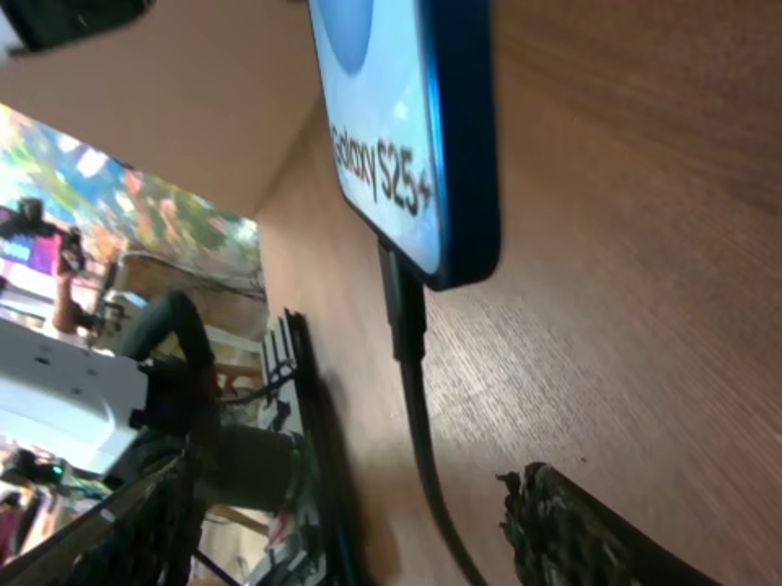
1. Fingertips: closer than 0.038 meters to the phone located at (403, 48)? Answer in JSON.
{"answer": false}
